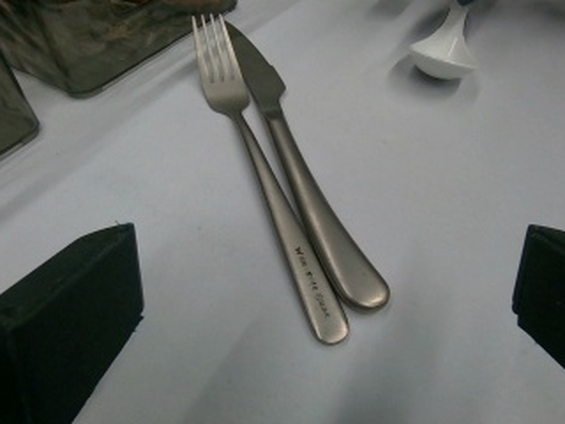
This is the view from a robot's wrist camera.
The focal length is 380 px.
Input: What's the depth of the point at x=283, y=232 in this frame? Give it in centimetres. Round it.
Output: Approximately 16 centimetres.
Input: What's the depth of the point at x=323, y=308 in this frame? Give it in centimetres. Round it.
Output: Approximately 14 centimetres.
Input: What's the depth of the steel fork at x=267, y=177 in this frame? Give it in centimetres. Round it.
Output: Approximately 18 centimetres.
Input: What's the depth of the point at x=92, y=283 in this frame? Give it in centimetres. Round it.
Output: Approximately 7 centimetres.
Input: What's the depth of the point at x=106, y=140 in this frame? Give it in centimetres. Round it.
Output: Approximately 19 centimetres.
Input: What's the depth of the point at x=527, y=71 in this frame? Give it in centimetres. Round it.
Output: Approximately 25 centimetres.
